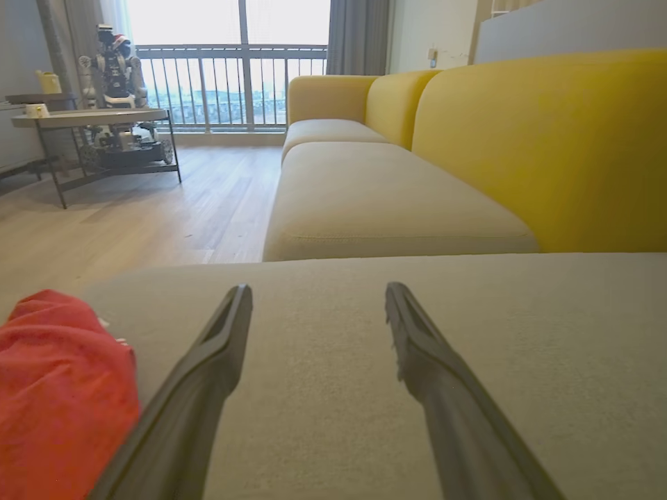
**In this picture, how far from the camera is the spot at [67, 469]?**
0.184m or so.

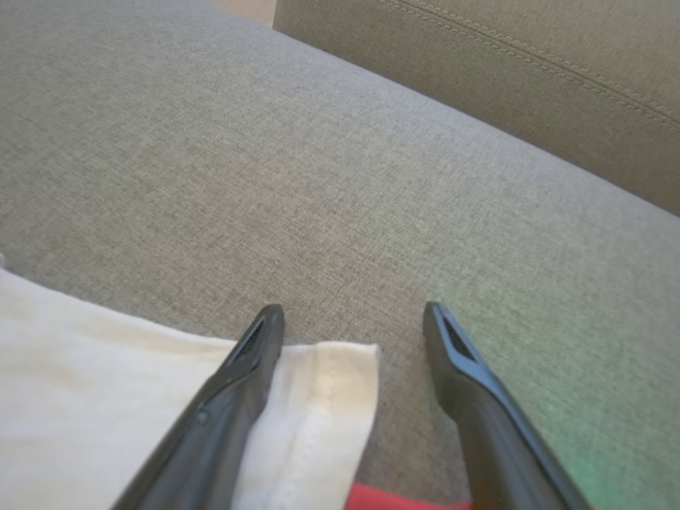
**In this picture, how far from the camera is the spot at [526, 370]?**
0.125m or so.

